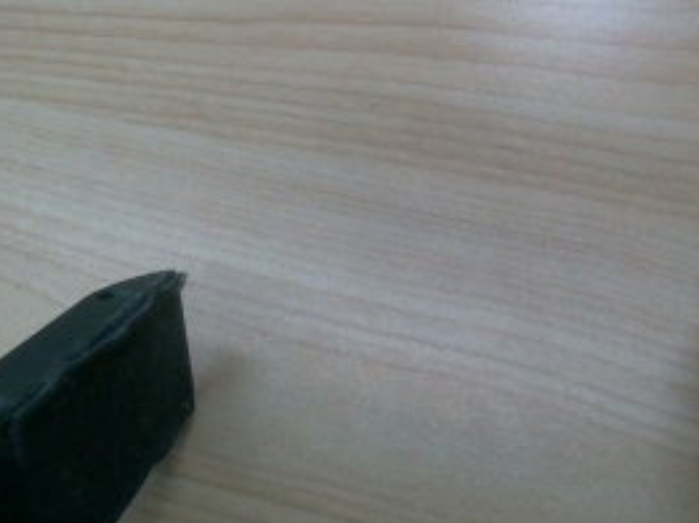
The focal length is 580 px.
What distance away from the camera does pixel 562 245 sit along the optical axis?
0.354 ft

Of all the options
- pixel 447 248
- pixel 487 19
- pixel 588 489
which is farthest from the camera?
pixel 487 19

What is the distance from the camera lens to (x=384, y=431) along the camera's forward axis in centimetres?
9.8

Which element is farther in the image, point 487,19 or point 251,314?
point 487,19

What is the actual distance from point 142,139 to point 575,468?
10.6 centimetres

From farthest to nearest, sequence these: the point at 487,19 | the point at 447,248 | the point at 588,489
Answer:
1. the point at 487,19
2. the point at 447,248
3. the point at 588,489

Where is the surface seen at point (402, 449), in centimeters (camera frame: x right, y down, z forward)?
(0.9, 3.1, 9.6)

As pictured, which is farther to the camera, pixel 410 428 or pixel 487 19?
pixel 487 19

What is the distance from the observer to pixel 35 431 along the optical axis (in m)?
0.06

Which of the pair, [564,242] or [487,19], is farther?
[487,19]

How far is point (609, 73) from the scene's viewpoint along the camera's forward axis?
12.3cm

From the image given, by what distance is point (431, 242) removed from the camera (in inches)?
4.38

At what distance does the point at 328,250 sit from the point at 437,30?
0.06m

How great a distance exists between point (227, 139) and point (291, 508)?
0.242 ft

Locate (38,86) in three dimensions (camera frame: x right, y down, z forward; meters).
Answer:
(-0.068, -0.039, 0.136)

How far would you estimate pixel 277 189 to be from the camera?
0.390 ft

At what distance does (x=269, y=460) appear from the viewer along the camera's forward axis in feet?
0.33

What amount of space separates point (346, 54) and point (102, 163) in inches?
2.26

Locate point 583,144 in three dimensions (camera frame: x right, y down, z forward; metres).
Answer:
(0.049, -0.025, 0.116)

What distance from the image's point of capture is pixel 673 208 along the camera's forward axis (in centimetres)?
10.8

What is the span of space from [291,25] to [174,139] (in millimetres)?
40

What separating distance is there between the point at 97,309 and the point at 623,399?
3.25 inches

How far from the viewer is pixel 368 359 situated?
0.10 m
